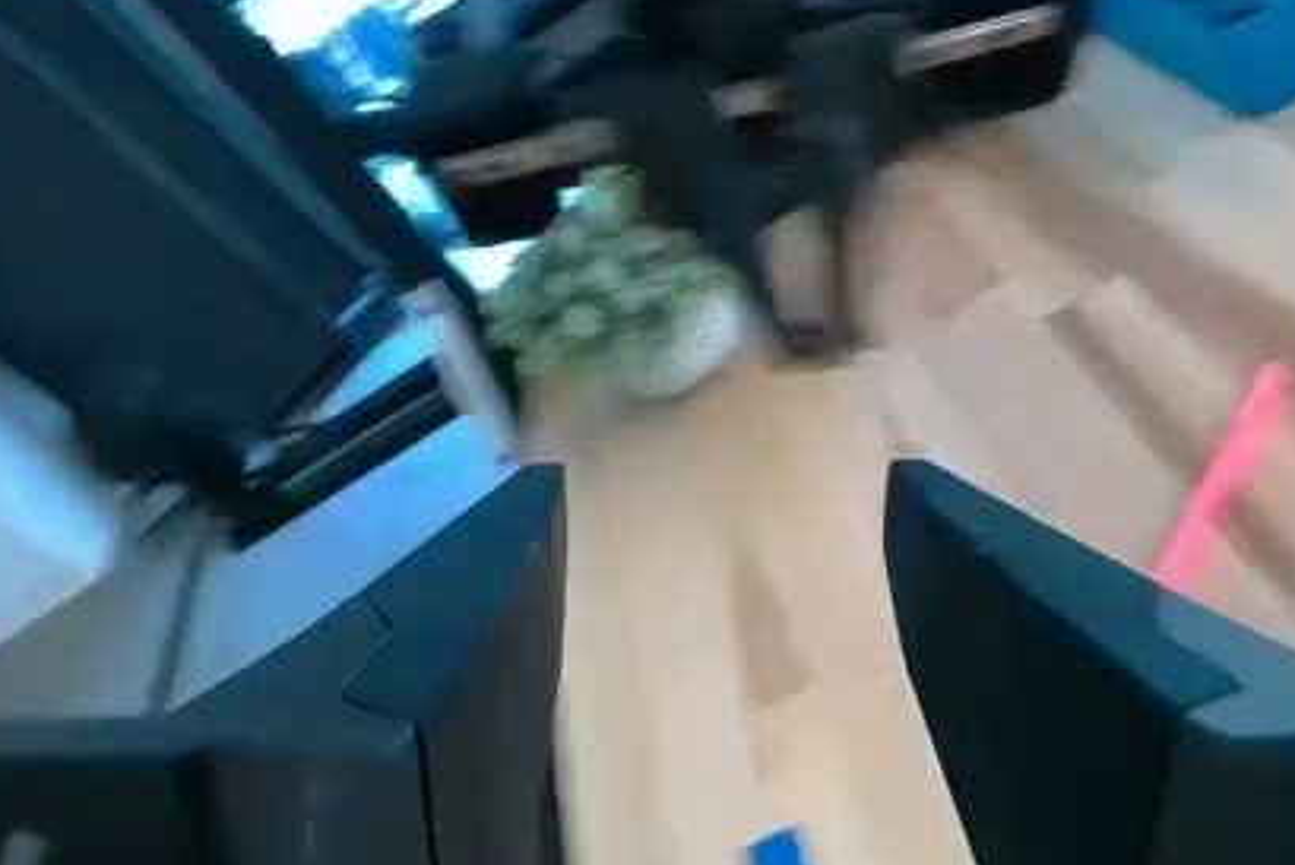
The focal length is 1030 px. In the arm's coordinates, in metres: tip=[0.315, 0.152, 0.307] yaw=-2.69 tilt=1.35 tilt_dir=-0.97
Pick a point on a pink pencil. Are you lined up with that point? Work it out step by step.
Pink pencil: pixel (1242, 448)
Going straight down, the gripper lands: below the picture
Gap right in the picture ≈ 0.084 m
Gap up in the picture ≈ 0.243 m
Picture right, in the arm's axes = (cos(yaw), sin(yaw)) = (cos(-2.69), sin(-2.69)) = (-0.900, -0.436)
Picture up, in the arm's axes = (-sin(yaw), cos(yaw)) = (0.436, -0.900)
Move = gap right × picture right + gap up × picture up = 0.084 × (-0.900, -0.436) + 0.243 × (0.436, -0.900) = (0.030, -0.255) m
Goal = tip + move = (0.315, 0.152) + (0.030, -0.255) = (0.345, -0.103) m
Length of the move = √(0.030² + (-0.255)²) = 0.257 m
Lined up (within 0.02 m)? 0.257 ≥ 0.02, so no
